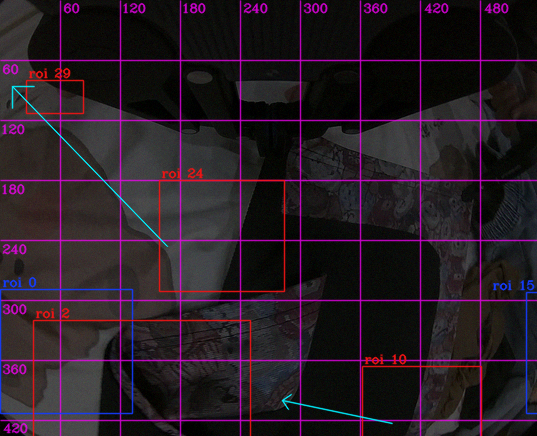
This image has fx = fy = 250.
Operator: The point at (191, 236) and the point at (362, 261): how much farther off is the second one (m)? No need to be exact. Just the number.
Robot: 0.06
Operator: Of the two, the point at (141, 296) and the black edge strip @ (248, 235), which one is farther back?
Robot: black edge strip @ (248, 235)
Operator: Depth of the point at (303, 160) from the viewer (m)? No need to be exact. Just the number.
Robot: 0.19
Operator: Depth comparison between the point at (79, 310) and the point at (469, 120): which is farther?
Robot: point at (469, 120)
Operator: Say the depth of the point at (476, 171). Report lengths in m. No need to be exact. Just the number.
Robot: 0.38
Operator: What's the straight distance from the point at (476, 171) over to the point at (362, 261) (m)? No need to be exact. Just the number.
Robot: 0.40
